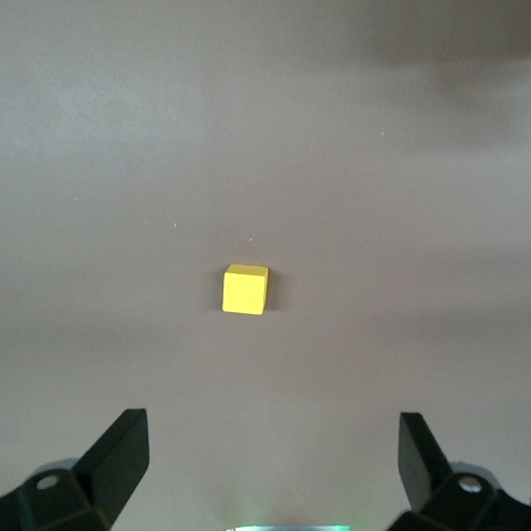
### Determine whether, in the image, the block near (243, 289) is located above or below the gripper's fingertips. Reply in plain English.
The block near (243, 289) appears above the gripper's fingertips in the image.

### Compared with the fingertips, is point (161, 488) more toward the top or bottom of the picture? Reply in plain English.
Point (161, 488) is closer to the bottom edge than the fingertips.

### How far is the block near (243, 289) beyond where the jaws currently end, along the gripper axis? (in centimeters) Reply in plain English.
The block near (243, 289) lies ahead of the gripper tips, along the gripper axis, by 36 centimeters.

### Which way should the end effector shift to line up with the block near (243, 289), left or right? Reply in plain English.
To line up with the block near (243, 289), the gripper must shift left.

